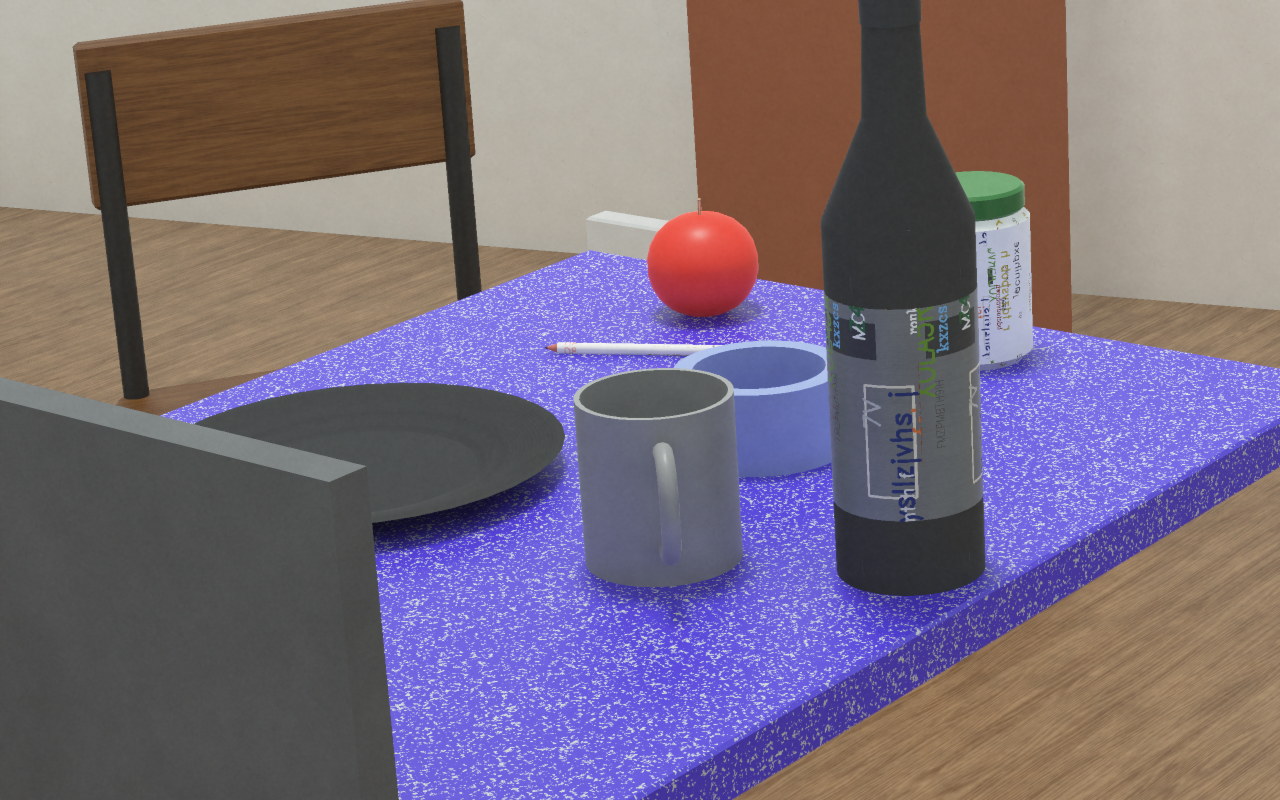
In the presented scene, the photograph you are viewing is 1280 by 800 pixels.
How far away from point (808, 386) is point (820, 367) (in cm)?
5.4

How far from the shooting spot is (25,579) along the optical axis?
1322 mm

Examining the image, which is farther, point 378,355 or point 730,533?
point 378,355

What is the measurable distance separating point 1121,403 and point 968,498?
0.287m

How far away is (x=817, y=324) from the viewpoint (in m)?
2.004

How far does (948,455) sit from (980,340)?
1.128 ft

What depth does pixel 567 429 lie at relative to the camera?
1841mm

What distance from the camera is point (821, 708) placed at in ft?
4.825

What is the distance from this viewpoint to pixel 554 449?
1.760 m

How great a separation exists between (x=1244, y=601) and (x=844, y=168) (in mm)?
2429

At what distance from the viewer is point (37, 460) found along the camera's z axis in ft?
4.239

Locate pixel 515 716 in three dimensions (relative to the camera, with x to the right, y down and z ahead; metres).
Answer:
(-0.058, 0.147, 1.460)

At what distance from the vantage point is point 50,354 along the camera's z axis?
5.130m

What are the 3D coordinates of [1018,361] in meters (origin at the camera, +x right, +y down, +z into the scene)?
(0.230, -0.023, 1.907)

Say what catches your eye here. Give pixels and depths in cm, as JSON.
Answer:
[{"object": "pen", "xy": [627, 349], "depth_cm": 196.5}]

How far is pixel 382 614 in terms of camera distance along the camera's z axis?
1589 mm

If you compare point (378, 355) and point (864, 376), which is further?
point (378, 355)

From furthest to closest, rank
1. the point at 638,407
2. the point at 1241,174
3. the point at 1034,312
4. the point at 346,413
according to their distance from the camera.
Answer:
1. the point at 1241,174
2. the point at 1034,312
3. the point at 346,413
4. the point at 638,407
